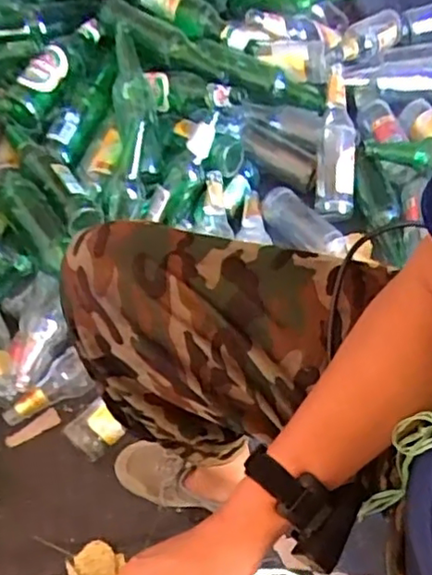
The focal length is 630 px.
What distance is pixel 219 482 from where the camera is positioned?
2.612 feet

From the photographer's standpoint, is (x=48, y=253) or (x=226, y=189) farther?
(x=226, y=189)

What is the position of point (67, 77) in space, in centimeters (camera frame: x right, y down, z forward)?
(-25.4, -36.0, 128.5)

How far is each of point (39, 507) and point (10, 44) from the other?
2.610 feet

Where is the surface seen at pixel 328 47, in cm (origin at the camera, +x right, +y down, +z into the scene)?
(23.7, -47.3, 138.3)

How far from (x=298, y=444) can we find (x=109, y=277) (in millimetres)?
191

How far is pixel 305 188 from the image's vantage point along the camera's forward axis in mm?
1278

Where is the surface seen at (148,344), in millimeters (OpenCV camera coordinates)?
(-52, 47, 507)

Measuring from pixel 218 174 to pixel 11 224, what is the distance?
0.361m

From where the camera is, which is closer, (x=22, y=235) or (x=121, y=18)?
(x=22, y=235)

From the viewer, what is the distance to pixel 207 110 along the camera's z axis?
1263 mm

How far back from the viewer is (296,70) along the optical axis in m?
1.336

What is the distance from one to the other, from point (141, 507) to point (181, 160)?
1.951 ft

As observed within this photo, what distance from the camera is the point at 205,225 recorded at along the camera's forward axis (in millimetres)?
1179

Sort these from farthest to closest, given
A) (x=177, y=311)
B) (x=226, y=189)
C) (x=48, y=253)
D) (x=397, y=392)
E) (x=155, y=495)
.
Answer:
(x=226, y=189), (x=48, y=253), (x=155, y=495), (x=177, y=311), (x=397, y=392)

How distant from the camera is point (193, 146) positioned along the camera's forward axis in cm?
116.5

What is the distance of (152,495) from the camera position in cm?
94.3

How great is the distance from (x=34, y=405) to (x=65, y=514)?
185 mm

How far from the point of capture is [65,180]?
3.786 ft

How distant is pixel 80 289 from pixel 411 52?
1.190m

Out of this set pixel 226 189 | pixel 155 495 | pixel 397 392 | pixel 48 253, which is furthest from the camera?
pixel 226 189

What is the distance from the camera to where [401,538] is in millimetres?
463

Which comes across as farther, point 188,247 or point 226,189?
point 226,189
